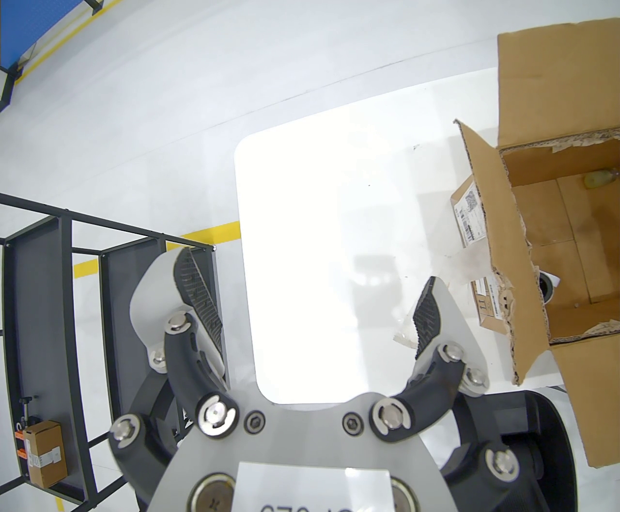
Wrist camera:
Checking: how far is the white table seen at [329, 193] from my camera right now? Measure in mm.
478 mm.
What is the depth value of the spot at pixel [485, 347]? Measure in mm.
375 mm.
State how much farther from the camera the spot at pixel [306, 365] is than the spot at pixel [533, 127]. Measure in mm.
210 mm.
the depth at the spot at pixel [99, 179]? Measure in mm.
1553 mm.
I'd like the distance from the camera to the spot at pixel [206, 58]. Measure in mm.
1418 mm.
